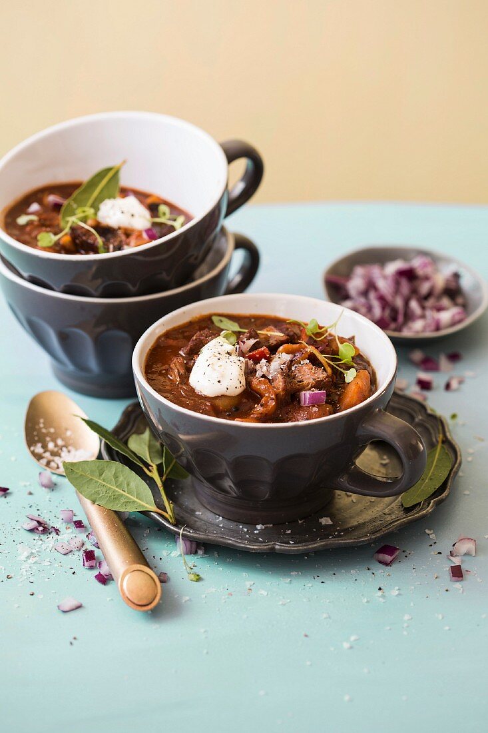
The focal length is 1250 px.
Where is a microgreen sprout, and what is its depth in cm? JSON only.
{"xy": [186, 562], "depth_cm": 56.8}
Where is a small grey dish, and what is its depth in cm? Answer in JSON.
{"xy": [315, 526], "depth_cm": 58.4}
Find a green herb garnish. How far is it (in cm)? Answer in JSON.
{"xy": [130, 479], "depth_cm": 58.3}
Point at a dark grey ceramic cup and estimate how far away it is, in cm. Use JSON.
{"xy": [282, 448], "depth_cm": 54.5}
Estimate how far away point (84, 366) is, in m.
0.678
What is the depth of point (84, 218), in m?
0.684
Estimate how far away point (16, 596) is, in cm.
55.0
